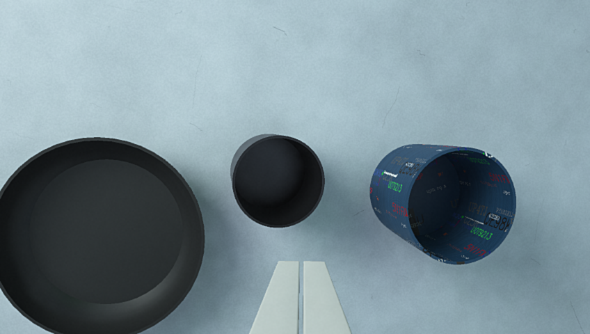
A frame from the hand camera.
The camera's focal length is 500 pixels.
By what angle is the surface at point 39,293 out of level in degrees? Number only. 51
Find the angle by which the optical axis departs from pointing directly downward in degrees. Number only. 10
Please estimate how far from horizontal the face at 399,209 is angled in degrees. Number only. 90
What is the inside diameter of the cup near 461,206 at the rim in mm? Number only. 48
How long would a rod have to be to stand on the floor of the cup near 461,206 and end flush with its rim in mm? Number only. 48
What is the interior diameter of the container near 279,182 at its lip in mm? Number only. 37
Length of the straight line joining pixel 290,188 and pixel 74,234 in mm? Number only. 105
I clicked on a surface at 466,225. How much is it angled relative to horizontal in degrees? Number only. 89
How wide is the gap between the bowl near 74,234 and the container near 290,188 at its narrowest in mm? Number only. 17
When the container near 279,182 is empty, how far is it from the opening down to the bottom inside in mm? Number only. 42
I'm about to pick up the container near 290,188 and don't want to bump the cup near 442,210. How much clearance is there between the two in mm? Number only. 34
